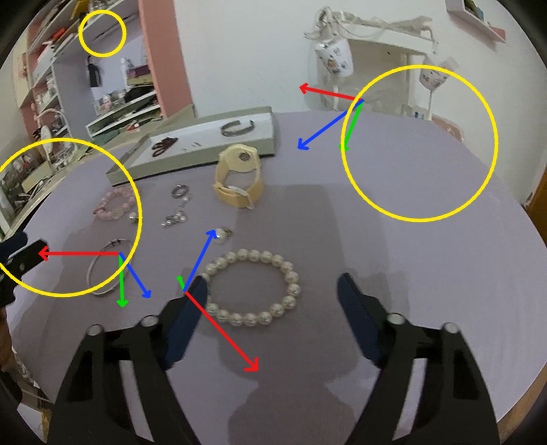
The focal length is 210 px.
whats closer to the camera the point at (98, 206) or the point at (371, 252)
point at (371, 252)

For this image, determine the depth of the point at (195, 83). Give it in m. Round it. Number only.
0.74

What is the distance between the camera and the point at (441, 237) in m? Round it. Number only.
0.16

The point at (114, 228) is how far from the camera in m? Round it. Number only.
0.21

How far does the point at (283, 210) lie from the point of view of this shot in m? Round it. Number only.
0.20

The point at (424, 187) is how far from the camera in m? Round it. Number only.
0.21

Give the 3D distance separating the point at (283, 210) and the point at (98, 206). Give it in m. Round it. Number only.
0.29

